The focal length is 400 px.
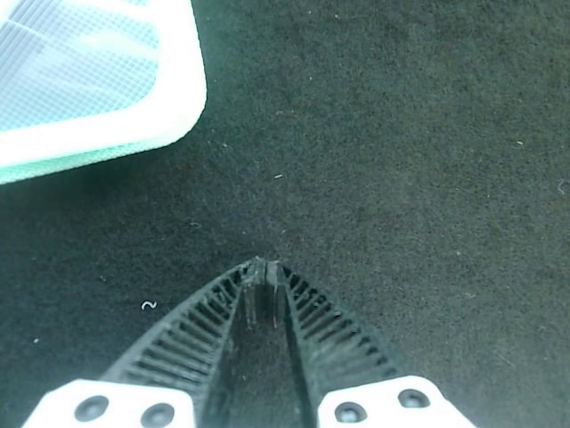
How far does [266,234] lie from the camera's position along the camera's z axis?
0.17 metres

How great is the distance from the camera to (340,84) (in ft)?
0.59

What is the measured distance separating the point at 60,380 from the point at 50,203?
69mm

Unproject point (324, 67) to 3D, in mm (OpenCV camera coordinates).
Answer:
(19, -62, 179)

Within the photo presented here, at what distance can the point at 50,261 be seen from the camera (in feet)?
0.54

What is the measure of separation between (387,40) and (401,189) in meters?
0.07

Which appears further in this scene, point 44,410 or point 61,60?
point 61,60

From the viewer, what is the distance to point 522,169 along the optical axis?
17.9cm

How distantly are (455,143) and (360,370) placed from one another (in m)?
0.12

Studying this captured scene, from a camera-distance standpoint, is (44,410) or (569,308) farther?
(569,308)

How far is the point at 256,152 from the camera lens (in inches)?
6.81

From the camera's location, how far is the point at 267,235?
0.553 feet

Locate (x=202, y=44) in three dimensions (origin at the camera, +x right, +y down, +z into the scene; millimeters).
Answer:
(-35, -72, 178)

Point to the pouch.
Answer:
(183, 99)

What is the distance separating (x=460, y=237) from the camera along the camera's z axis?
0.17 m

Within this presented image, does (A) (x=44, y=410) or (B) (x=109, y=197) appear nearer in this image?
(A) (x=44, y=410)

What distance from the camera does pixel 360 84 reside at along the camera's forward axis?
0.18m
